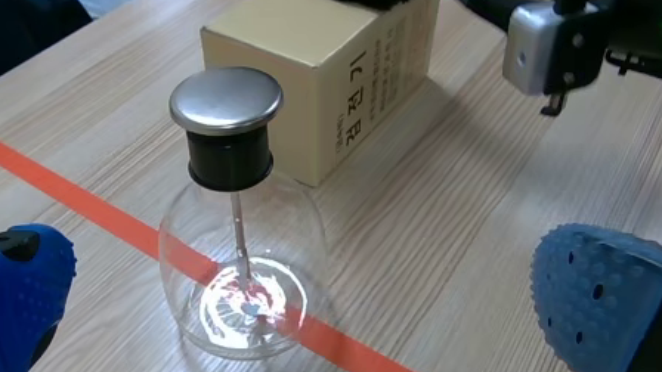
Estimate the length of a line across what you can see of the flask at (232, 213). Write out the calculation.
True size: about 8.0 cm
Edges: (164, 215), (316, 211)
Size in the image = sqrt((316 - 164)^2 + (215 - 211)^2) = 152 px
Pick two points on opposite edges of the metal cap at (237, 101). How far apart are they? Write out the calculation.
True size: about 4.7 cm
Edges: (170, 101), (281, 101)
Size in the image = 281 - 170 = 111 px
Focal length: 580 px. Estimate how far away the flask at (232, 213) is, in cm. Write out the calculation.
Distance from the camera = focal length * true size / size in the image = 580 * 8.0 / 152 = 30.5 cm
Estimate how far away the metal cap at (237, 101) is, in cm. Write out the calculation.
Distance from the camera = focal length * true size / size in the image = 580 * 4.7 / 111 = 24.6 cm
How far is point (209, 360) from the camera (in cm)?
33.5
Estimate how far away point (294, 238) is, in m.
0.30
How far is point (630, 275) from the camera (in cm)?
8.4
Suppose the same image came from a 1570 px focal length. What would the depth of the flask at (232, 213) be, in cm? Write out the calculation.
Distance from the camera = focal length * true size / size in the image = 1570 * 8.0 / 152 = 82.6 cm
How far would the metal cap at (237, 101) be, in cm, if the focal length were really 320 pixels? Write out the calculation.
Distance from the camera = focal length * true size / size in the image = 320 * 4.7 / 111 = 13.5 cm
